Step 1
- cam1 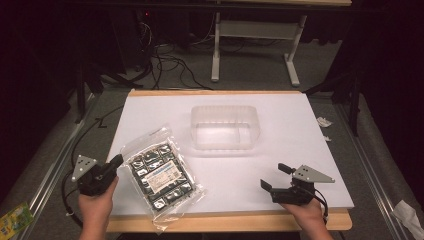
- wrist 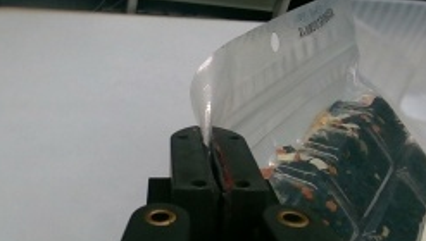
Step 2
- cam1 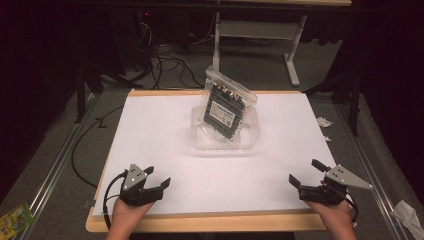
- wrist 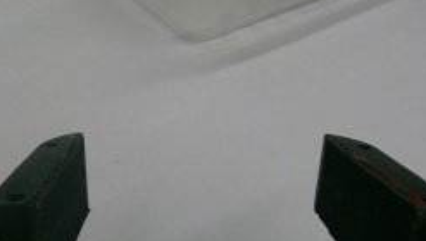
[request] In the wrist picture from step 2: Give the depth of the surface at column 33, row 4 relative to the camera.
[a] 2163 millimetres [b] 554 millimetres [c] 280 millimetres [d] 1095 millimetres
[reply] c
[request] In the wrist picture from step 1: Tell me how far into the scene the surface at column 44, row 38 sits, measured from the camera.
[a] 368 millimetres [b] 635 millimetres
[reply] a
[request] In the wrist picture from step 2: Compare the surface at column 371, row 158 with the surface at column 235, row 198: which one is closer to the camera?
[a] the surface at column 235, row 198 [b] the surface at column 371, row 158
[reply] b
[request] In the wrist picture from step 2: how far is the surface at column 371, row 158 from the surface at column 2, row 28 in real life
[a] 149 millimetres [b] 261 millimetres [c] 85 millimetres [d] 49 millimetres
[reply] b
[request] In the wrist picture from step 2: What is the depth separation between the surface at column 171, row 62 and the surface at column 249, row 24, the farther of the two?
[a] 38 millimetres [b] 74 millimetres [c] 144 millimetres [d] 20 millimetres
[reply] a
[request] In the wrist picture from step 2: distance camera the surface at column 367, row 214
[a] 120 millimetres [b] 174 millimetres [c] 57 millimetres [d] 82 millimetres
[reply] d
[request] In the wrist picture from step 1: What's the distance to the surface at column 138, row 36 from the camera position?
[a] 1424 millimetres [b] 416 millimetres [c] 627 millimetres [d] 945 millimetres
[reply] b
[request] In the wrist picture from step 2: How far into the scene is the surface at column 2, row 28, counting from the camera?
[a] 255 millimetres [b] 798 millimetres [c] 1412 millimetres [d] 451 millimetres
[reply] a
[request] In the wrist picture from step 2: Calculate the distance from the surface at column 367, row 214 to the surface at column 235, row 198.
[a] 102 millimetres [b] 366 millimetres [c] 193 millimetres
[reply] a
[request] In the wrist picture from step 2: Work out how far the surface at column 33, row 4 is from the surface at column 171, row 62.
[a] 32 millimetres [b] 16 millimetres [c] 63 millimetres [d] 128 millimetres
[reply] d
